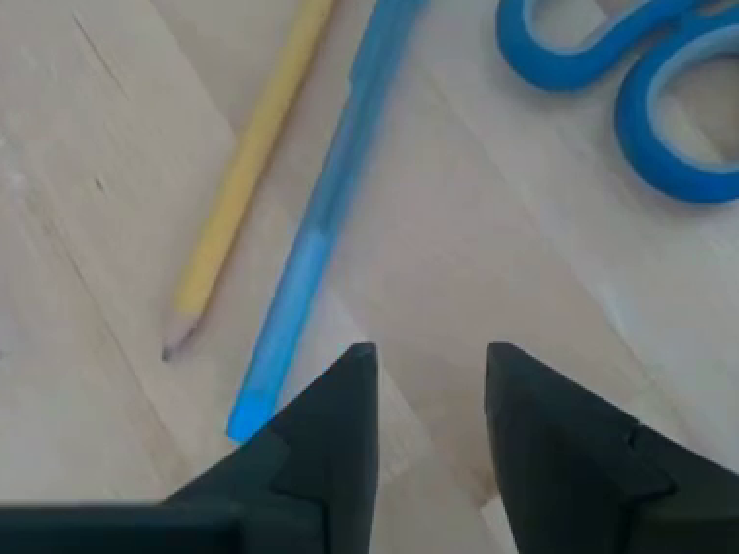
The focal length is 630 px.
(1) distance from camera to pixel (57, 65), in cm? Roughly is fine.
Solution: roughly 15 cm
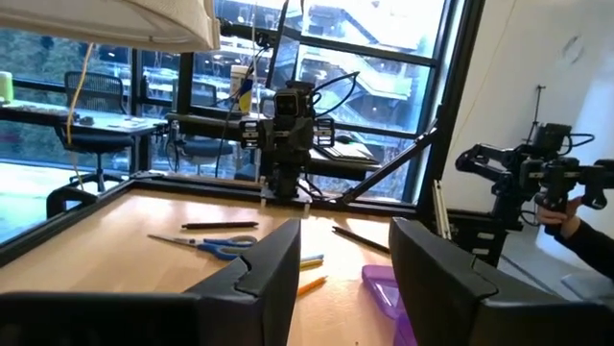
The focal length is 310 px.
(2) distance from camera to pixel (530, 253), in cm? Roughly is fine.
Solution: roughly 294 cm
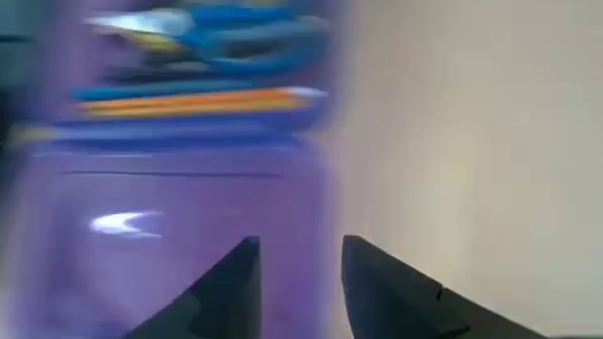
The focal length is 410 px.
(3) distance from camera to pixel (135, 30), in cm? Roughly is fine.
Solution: roughly 28 cm
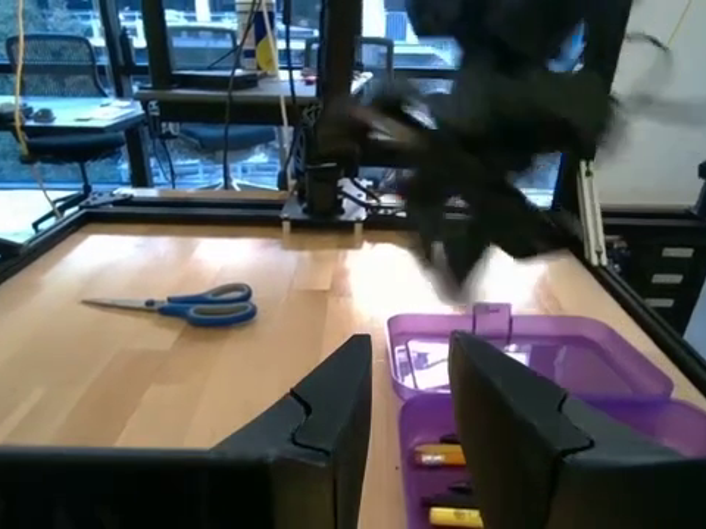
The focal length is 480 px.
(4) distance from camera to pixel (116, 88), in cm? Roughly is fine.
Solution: roughly 330 cm
